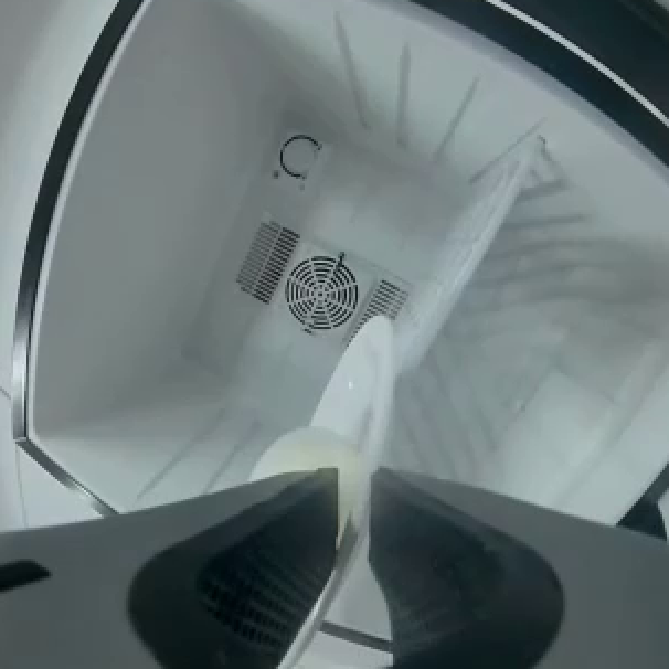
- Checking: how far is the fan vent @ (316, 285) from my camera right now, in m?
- Around 0.355 m.
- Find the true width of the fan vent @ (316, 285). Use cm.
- 8.1 cm
